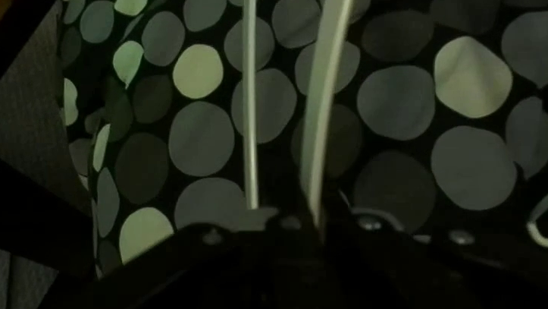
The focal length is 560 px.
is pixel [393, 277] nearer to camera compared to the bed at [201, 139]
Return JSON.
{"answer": true}
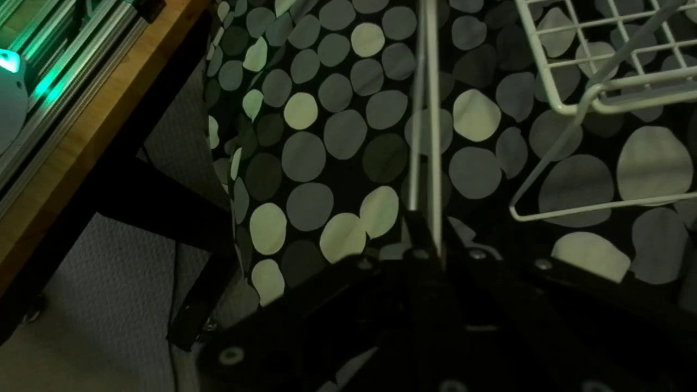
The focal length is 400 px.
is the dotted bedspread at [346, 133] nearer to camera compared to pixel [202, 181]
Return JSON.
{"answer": true}
